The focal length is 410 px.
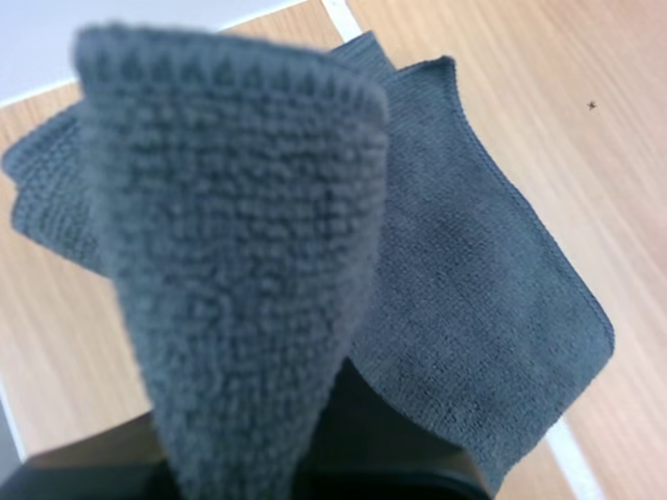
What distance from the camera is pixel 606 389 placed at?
20.1 cm

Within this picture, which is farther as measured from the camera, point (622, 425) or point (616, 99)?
point (616, 99)

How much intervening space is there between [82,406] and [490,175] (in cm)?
21.8

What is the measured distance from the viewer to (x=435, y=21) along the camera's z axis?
0.23 meters

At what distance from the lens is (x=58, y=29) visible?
0.625ft

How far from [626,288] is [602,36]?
15.0 centimetres

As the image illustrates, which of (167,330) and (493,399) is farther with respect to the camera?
(493,399)

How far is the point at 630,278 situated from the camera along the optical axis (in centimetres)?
21.3

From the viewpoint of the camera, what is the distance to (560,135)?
225mm

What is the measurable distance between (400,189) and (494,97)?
0.09 meters

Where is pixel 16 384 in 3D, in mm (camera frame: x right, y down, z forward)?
(-144, 61, 178)

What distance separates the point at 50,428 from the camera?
176mm

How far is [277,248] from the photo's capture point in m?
0.06

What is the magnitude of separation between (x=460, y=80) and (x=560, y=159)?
0.07m

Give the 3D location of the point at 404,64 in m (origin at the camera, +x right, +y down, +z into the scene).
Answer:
(0.036, -0.103, 0.225)

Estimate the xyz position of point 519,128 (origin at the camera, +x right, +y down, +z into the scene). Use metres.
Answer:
(0.099, -0.066, 0.224)

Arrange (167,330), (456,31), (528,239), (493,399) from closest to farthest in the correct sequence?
(167,330)
(493,399)
(528,239)
(456,31)

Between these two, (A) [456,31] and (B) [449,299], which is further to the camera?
(A) [456,31]

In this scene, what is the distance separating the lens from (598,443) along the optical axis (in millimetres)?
196

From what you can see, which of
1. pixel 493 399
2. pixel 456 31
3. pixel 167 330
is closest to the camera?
pixel 167 330

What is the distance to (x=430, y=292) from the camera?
0.594 ft

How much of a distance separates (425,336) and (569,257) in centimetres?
9.7

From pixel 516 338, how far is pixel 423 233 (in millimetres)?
64
